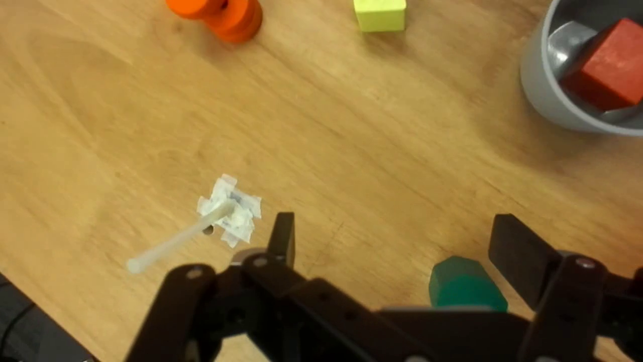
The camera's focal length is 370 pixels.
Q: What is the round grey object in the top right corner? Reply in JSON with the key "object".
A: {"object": "cup"}
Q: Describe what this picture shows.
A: A black gripper is over a wooden table with a green block, a yellow block, an orange object, a white stick fixed down with bits of tape, and a grey cup holding a red block.
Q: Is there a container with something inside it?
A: Yes, there is a container with things inside it.
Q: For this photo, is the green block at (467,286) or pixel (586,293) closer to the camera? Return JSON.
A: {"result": "pixel (586,293)"}
